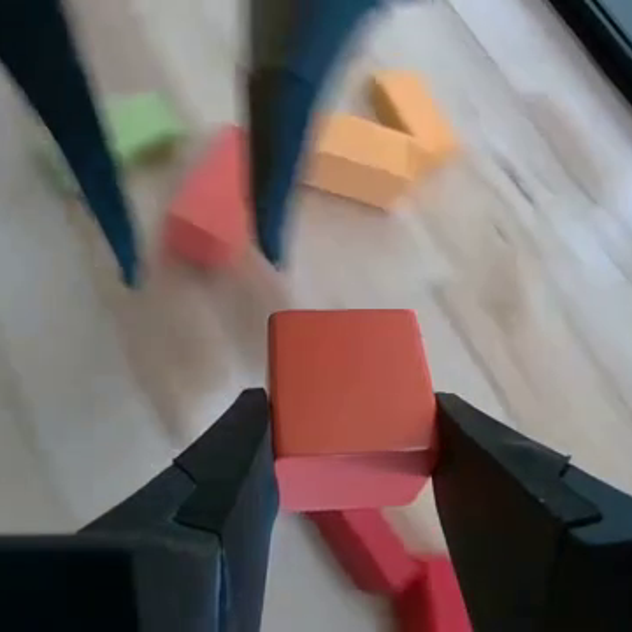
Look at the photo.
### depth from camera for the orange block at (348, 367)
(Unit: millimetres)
103 mm

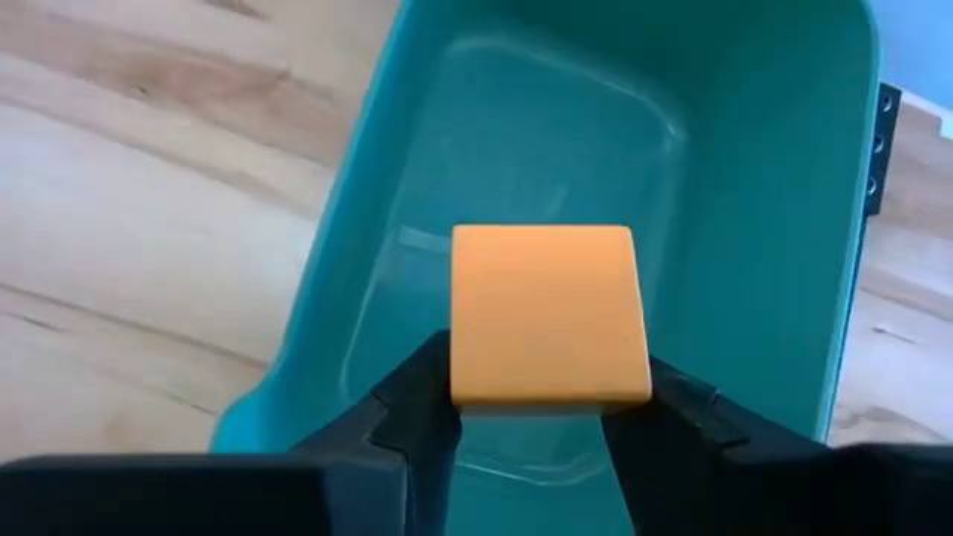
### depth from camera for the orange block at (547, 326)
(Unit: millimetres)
79 mm

